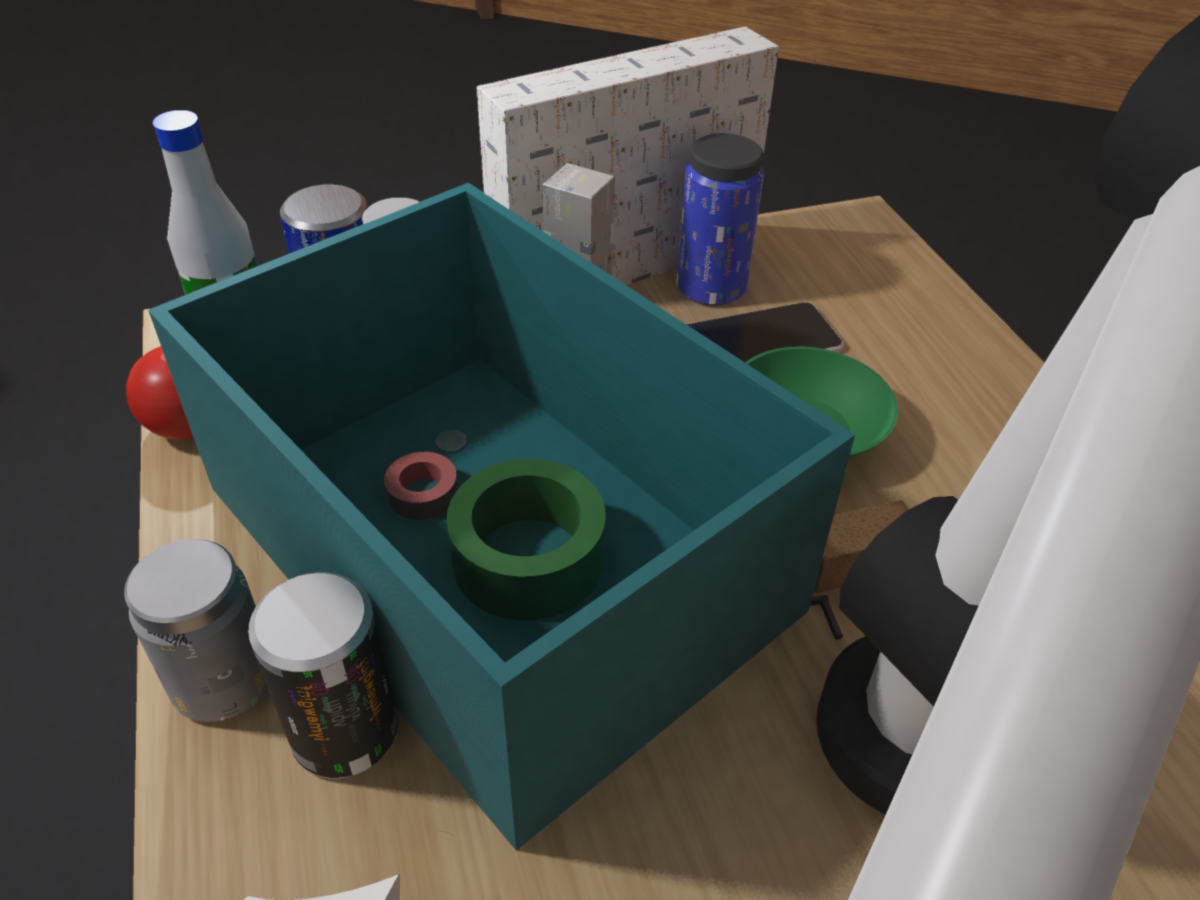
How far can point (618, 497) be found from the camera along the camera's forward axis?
779 millimetres

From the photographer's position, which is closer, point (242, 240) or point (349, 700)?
point (349, 700)

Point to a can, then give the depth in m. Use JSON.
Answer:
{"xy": [325, 673], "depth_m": 0.533}

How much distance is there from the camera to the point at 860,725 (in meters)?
0.60

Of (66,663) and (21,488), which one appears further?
(21,488)

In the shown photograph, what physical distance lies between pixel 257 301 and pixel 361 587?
9.94 inches

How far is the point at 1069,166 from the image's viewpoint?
2.43m

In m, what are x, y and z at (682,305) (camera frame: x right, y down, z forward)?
(0.079, -0.138, 0.966)

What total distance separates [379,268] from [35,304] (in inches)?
59.79

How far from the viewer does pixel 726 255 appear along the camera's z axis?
3.023ft

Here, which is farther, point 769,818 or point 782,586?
point 782,586

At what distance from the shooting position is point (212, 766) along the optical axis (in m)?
0.61

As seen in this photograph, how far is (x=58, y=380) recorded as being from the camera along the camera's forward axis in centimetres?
179.6

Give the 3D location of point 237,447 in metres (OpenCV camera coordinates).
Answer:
(-0.233, -0.002, 0.649)

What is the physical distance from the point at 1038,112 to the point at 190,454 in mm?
2511

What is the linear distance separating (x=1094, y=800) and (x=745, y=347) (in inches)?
24.87

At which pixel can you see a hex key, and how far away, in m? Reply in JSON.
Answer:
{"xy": [828, 614], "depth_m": 0.698}

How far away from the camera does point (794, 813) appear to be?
60.0 centimetres

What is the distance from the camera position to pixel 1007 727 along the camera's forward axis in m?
0.32
